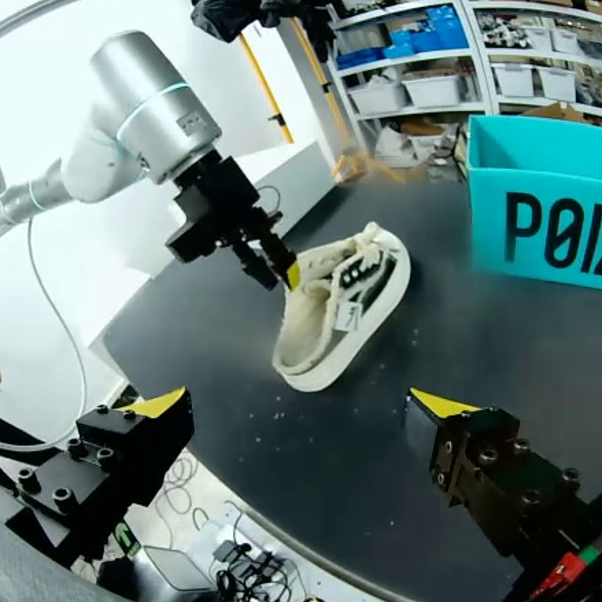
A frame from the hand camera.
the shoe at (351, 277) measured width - 11.0 centimetres
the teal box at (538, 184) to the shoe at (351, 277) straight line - 25.0 centimetres
